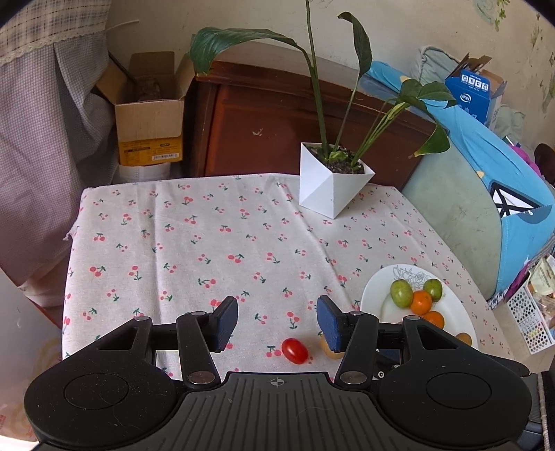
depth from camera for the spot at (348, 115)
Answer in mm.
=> ~353 millimetres.
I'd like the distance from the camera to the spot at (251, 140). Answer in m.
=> ~0.347 metres.
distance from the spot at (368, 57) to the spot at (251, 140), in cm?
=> ~21.6 centimetres.
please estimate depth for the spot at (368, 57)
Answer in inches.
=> ~11.4 inches.
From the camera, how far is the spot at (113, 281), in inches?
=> ~8.5 inches.
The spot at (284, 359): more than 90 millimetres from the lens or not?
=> Yes.
